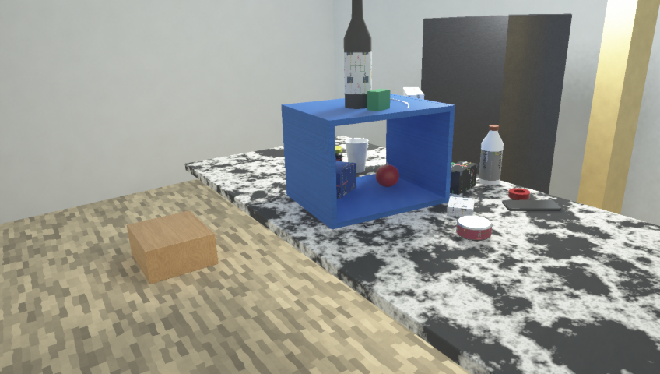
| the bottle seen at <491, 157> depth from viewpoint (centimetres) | 150 |
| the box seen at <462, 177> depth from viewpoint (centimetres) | 145 |
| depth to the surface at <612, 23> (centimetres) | 202 |
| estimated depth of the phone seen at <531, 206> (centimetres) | 132 |
